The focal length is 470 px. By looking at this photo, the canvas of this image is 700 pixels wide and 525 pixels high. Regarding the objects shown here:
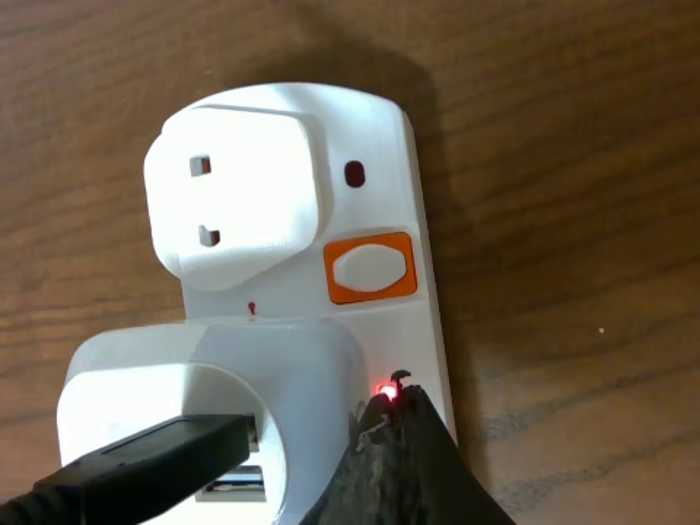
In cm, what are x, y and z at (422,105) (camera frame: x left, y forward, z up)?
(-2.1, 13.7, 4.6)

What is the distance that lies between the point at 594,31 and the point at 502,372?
3.82 inches

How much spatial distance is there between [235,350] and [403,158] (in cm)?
6.2

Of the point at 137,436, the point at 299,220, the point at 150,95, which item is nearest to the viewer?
the point at 137,436

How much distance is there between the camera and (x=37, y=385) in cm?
18.3

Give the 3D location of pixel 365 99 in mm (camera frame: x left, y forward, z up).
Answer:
(-4, 120, 41)

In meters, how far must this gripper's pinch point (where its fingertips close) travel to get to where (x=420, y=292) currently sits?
0.04

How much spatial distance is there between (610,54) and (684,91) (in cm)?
2.1

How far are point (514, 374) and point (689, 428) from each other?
4.6 cm

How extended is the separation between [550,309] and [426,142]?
59 mm

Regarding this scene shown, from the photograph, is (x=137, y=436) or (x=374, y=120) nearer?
(x=137, y=436)

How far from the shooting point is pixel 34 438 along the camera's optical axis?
184 millimetres

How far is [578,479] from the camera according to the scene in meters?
0.13

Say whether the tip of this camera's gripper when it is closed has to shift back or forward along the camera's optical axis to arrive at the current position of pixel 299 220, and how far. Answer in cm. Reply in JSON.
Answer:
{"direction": "forward", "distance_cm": 2.3}

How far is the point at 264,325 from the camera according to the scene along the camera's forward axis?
0.10 meters

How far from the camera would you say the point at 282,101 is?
122mm

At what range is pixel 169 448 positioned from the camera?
0.07 metres

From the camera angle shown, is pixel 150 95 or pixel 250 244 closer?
pixel 250 244

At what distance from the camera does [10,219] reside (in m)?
0.18

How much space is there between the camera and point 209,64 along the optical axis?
0.518ft

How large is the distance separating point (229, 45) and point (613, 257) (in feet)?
0.44

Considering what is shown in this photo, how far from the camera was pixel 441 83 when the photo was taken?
0.445 feet

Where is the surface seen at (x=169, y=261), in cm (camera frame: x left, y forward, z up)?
(4.8, 12.9, 0.0)

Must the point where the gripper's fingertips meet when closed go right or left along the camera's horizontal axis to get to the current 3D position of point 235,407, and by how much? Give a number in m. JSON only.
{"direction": "left", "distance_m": 0.027}

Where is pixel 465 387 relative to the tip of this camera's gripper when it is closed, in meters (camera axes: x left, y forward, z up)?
(-0.028, 0.041, -0.002)

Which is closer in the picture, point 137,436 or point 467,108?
point 137,436

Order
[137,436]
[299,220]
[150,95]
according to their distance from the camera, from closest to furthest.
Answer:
[137,436] < [299,220] < [150,95]
